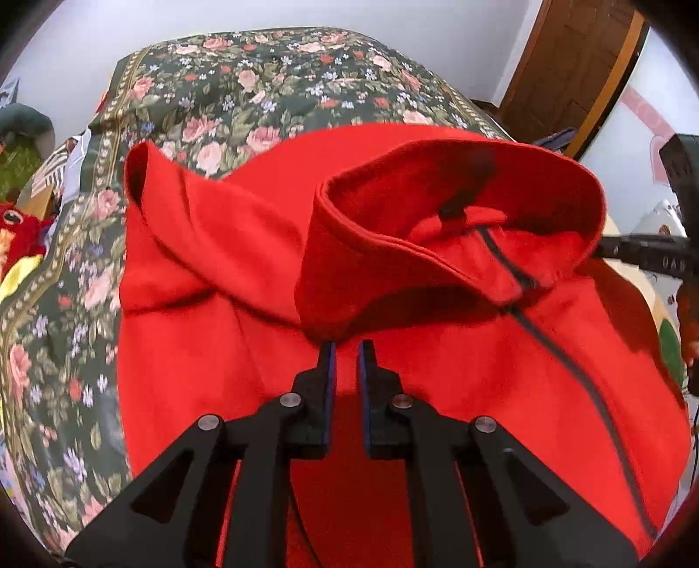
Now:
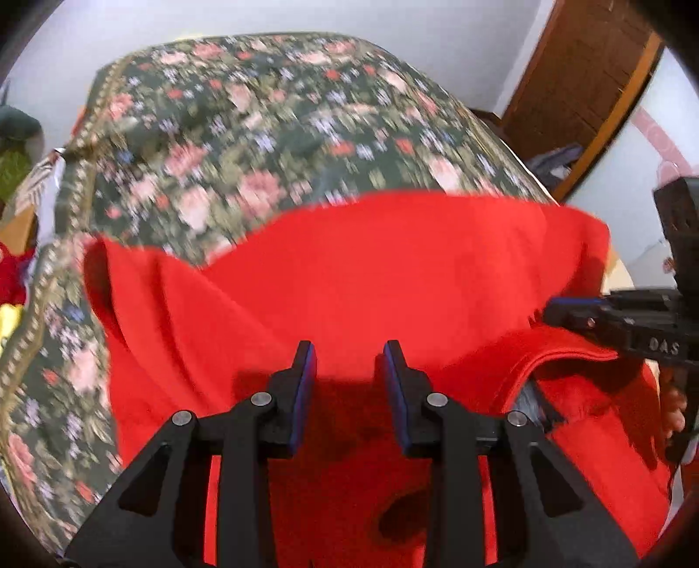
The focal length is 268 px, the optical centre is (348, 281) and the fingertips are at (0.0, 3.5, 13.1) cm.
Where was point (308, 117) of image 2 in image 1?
[304, 88]
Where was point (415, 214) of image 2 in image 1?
[384, 137]
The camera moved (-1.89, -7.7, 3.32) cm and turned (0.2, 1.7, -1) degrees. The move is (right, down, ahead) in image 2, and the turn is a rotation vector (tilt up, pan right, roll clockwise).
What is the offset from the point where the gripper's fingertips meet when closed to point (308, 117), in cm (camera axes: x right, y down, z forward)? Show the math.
In image 1: (304, 88)
Lens distortion: too large to triangulate
Estimated depth ≈ 23.5 cm
Right of the camera ≈ -4.1 cm
Down from the camera ≈ -16.8 cm
From the fingertips = (right, down, depth) - fingertips = (-4.1, -16.8, 23.5) - (0.0, 3.5, 13.1) = (-4.1, -20.3, 10.4) cm
Would closing now pinch that exact spot? no
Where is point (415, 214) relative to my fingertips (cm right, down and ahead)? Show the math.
In image 1: (384, 137)
Lens distortion: too large to triangulate
Estimated depth ≈ 17.7 cm
Right of the camera ≈ 4.6 cm
Down from the camera ≈ -4.6 cm
From the fingertips = (right, down, depth) - fingertips = (4.6, -4.6, 17.7) - (0.0, 3.5, 13.1) = (4.6, -8.1, 4.6) cm
Would closing now pinch that exact spot? no
